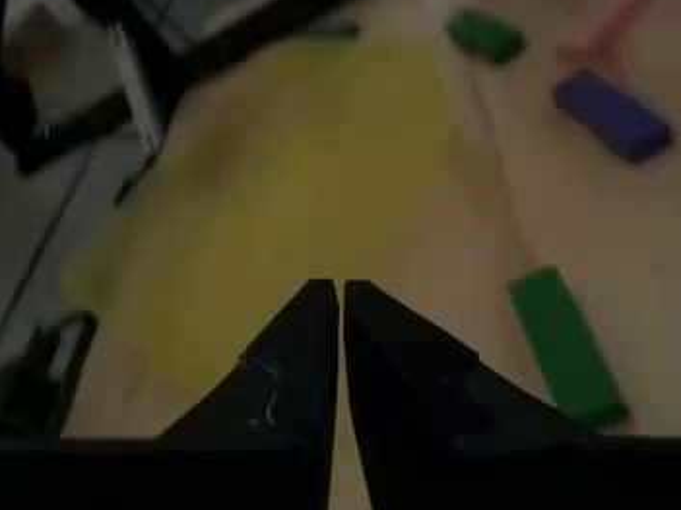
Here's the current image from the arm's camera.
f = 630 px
Which vertical direction in the frame gets the pink block located at 598,35 over to the blue block located at 633,132?
down
Thinking about the pink block located at 598,35, would the green block located at 577,377 need to go farther away from the camera or closer to the camera to end up in the same spot?
farther
Is the width of the blue block located at 633,132 larger than 2 inches?
no
Using the blue block located at 633,132 as the anchor, which vertical direction in the image is the green block located at 577,377? Answer up or down.
down
Camera stays still; the green block located at 577,377 moves. Right or left to be horizontally centred?
left
To sit in the horizontal centre of the image, should the pink block located at 598,35 move right or left?
left
